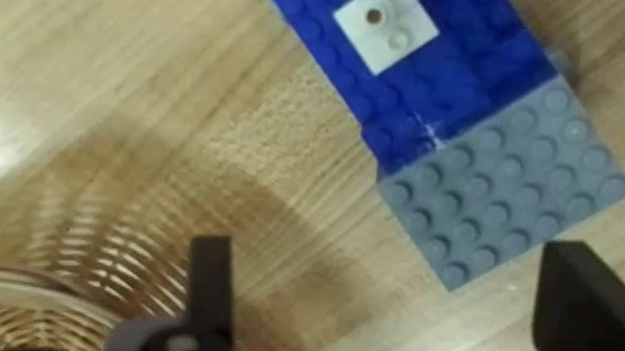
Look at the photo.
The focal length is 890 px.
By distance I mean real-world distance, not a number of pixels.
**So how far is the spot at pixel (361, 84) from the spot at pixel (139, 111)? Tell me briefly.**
roughly 9 cm

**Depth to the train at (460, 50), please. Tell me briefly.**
Roughly 21 cm.

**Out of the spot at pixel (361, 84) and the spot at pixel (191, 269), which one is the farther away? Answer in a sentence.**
The spot at pixel (361, 84) is the farther one.

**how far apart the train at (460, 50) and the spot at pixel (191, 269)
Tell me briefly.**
10 cm

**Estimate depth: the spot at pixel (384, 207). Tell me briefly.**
Roughly 28 cm.

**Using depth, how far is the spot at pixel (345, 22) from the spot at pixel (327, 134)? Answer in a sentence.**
It's about 8 cm.

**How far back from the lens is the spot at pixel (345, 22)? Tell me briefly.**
Roughly 19 cm from the viewpoint.

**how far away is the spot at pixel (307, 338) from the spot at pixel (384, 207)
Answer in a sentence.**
It comes to 5 cm.

